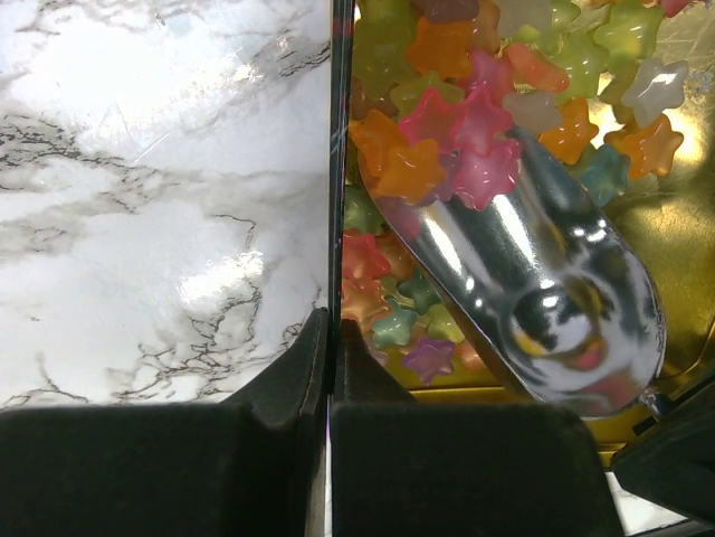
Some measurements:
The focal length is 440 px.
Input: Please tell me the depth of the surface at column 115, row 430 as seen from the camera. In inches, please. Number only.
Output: 1.3
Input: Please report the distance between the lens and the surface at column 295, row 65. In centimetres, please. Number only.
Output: 13.9
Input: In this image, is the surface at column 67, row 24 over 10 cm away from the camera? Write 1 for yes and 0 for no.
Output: 1
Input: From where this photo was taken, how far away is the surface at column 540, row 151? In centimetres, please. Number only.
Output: 13.5
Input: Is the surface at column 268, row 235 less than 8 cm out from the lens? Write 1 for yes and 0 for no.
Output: 0
